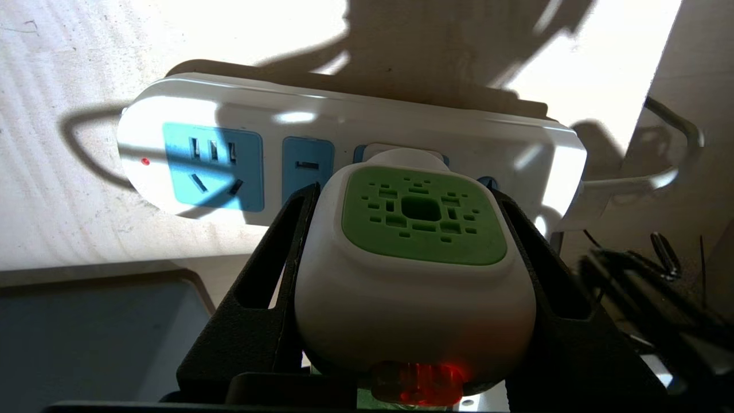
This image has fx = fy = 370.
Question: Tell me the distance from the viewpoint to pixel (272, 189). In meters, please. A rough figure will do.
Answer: Approx. 0.14 meters

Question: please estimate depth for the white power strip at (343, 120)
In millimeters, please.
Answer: Approx. 125 millimeters

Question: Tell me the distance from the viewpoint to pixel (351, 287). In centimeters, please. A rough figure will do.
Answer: Approx. 7 centimeters

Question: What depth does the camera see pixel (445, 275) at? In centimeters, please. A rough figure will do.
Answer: Approx. 7 centimeters

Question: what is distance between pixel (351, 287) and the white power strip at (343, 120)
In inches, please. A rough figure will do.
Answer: Approx. 3 inches

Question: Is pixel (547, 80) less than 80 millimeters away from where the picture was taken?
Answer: No

